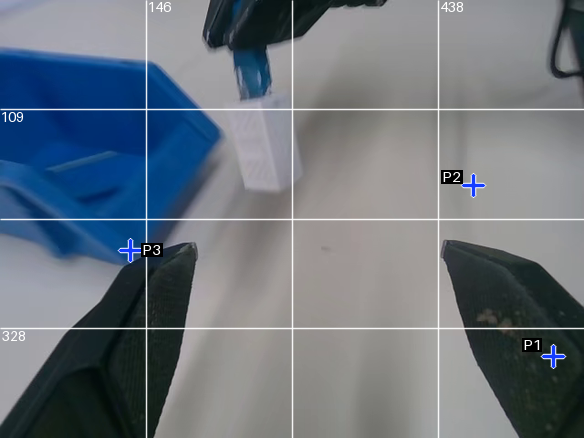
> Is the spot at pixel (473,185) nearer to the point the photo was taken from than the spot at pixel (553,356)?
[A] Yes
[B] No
B
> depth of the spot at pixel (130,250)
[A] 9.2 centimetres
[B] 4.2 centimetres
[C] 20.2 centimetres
C
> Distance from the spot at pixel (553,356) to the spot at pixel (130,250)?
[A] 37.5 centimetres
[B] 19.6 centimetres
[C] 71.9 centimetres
B
